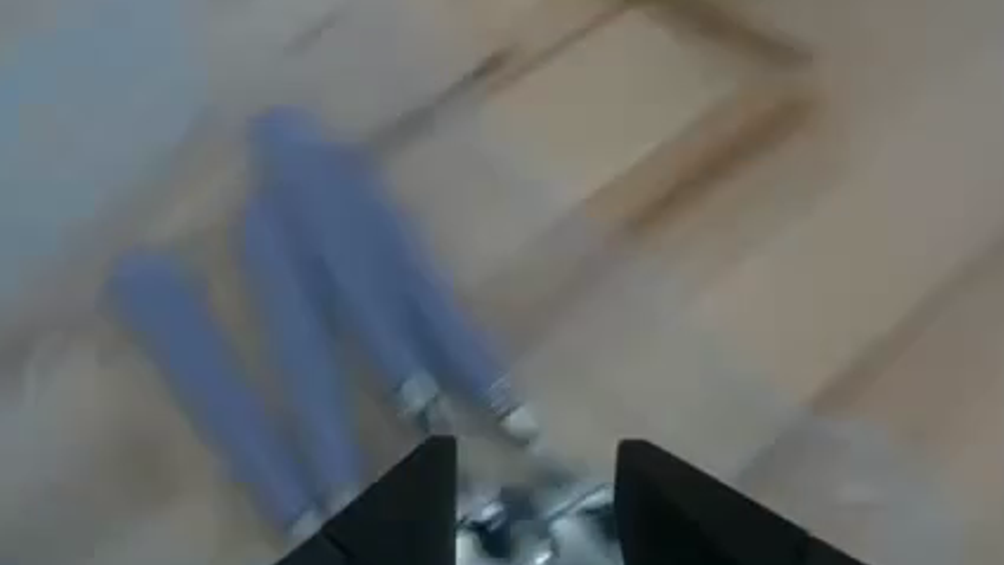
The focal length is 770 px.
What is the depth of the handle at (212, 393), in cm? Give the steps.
Physical size ≈ 1.8 cm
Endpoints: (186, 411), (241, 374)
Apparent size = √((241 − 186)² + (411 − 374)²) = 66 px
Distance = focal length × physical size / apparent size = 770 × 1.8 / 66 = 21.0 cm
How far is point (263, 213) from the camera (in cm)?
21.1
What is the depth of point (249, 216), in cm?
21.2
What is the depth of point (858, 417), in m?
0.24
